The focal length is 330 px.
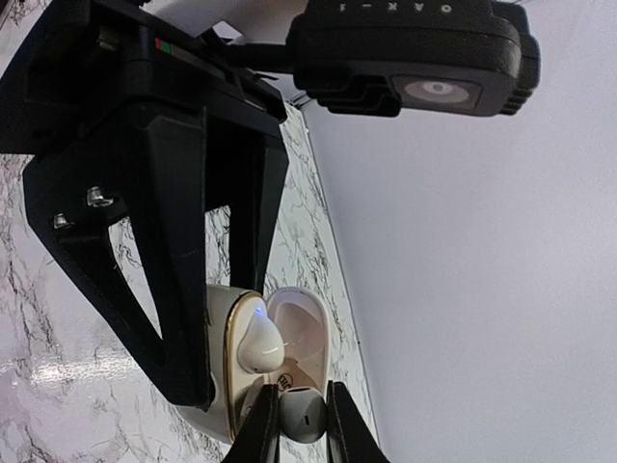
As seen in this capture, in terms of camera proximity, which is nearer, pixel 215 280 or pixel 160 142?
pixel 160 142

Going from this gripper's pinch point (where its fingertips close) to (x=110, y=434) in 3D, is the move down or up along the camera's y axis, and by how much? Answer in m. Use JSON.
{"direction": "down", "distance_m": 0.149}

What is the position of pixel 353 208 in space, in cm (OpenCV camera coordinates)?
(12.5, -4.8, 77.8)

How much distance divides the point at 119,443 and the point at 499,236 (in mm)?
704

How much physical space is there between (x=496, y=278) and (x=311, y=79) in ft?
2.169

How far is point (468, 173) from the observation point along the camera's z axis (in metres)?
0.637

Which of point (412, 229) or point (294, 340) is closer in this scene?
point (294, 340)

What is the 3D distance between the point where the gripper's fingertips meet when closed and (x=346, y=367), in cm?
58.8

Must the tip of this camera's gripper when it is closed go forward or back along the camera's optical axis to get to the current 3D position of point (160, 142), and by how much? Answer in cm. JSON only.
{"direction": "back", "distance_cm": 3.2}

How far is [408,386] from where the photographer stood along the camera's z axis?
0.654 metres

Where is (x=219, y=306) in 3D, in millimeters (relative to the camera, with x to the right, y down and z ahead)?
(-22, 21, 85)

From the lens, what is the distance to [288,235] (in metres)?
0.613

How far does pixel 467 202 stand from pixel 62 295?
699 mm

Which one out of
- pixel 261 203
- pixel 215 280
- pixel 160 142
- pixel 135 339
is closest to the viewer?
pixel 160 142

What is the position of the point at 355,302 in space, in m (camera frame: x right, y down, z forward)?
(0.127, 0.169, 0.750)

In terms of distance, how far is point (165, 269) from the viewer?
2.76 inches

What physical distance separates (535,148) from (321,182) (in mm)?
518

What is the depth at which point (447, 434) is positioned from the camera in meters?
0.585

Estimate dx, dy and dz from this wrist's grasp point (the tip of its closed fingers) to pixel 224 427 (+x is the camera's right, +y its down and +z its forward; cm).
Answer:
(-2.3, 0.6, -1.0)

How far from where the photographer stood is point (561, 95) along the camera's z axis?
522mm

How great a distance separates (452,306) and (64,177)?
695 mm

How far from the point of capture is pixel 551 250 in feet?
1.721

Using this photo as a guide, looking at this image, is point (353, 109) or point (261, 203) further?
point (261, 203)

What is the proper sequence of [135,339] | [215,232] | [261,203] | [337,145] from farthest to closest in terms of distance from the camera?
[337,145], [215,232], [261,203], [135,339]

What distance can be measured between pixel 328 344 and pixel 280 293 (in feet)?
0.073

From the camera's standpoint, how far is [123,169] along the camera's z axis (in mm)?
62

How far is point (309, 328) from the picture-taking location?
0.332ft
